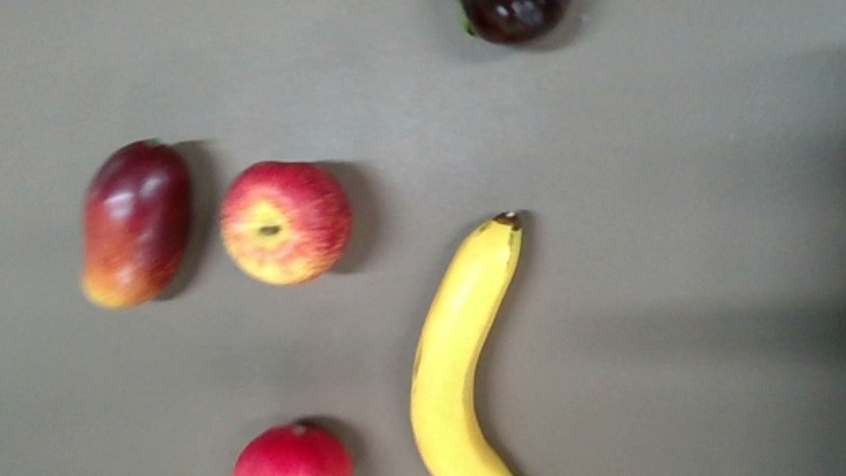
Q1. If you push the small red apple at (x=284, y=210) toward the centre of the photo, on which side of it are you, left or right?
A1. left

Q2. If you listed the objects in the order a Hebrew reader scans a line, which comes last, the small red apple at (x=284, y=210) or the banana at (x=461, y=462)?
A2. the small red apple

